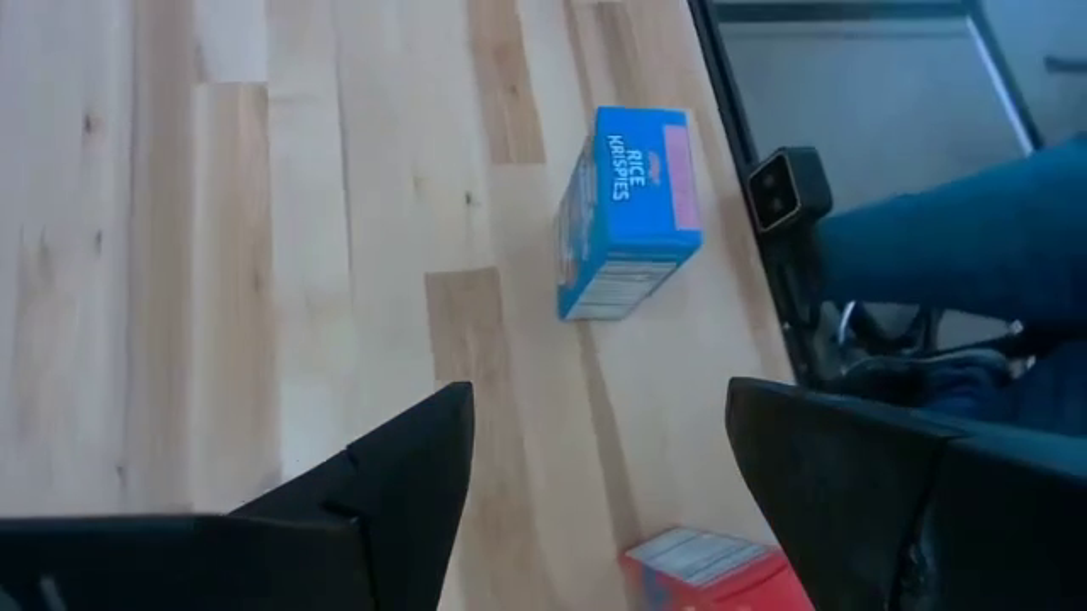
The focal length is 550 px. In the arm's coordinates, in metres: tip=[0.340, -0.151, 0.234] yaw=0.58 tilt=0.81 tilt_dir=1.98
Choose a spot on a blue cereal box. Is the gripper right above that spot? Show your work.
Blue cereal box: at (629, 231)
Spot straight below the gripper: (500, 512)
Error right in the image ≈ 0.040 m
Error up in the image ≈ 0.103 m
Image right, in the arm's axes = (cos(yaw), sin(yaw)) = (cos(0.58), sin(0.58)) = (0.836, 0.548)
Image up, in the arm's axes = (-sin(yaw), cos(yaw)) = (-0.548, 0.836)
Move = error right * image right + error up * image up = 0.040 * (0.836, 0.548) + 0.103 * (-0.548, 0.836) = (-0.023, 0.108) m
Target = tip + move = (0.340, -0.151) + (-0.023, 0.108) = (0.317, -0.043) m
Distance to move = sqrt((-0.023)^2 + 0.108^2) = 0.110 m
Lined up (within 0.02 m)? 0.110 >= 0.02, so no
